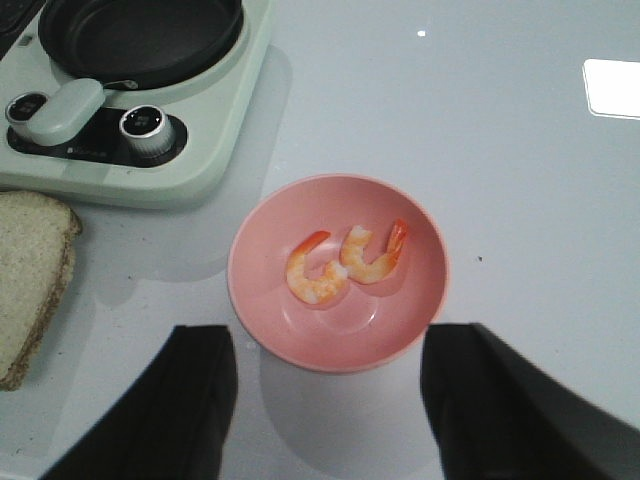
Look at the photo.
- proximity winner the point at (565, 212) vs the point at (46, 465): The point at (46, 465).
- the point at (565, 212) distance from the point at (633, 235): 5 centimetres.
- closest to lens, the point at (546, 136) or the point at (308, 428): The point at (308, 428).
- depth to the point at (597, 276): 35 centimetres.
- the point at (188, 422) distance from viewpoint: 8 centimetres.
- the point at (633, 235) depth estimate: 36 centimetres.
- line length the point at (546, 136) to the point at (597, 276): 13 centimetres.
